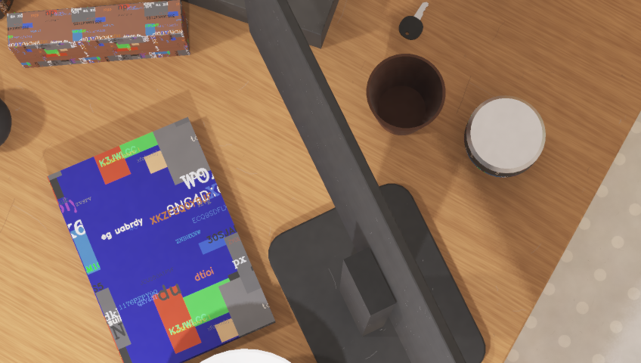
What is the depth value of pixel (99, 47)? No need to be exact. approx. 5 feet
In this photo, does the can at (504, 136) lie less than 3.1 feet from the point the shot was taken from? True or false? false
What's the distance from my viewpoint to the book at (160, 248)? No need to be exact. approx. 5 feet
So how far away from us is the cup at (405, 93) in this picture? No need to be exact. approx. 5 feet
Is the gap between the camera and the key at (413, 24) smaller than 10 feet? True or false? true
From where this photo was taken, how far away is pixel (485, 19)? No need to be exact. approx. 5 feet
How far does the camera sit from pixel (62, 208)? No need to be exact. approx. 5 feet
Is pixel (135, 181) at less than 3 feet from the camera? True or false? false
